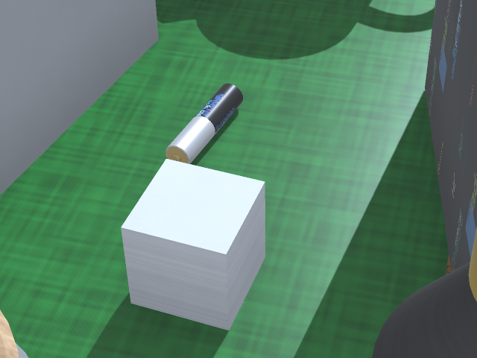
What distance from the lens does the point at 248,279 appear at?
13.21 inches

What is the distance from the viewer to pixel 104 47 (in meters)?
0.413

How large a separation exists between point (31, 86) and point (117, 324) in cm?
9.9

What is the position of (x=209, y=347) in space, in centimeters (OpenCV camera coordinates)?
(-0.9, 5.3, 32.2)

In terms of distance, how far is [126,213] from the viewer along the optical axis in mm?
369

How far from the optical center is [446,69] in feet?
1.192

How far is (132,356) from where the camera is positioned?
0.320 meters

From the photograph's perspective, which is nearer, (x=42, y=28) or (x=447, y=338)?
(x=447, y=338)

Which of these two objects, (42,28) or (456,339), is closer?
(456,339)

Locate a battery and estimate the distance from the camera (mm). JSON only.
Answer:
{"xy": [205, 124], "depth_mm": 391}

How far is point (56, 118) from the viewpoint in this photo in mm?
396

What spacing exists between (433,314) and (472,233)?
122 millimetres

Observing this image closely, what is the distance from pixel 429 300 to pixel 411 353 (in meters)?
0.011

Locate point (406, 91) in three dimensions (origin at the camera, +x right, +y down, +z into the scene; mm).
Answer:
(69, -36, 420)

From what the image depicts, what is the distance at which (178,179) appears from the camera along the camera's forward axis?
12.98 inches

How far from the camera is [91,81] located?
1.351 ft

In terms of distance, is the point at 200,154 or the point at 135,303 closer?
the point at 135,303

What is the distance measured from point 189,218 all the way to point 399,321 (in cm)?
12.5
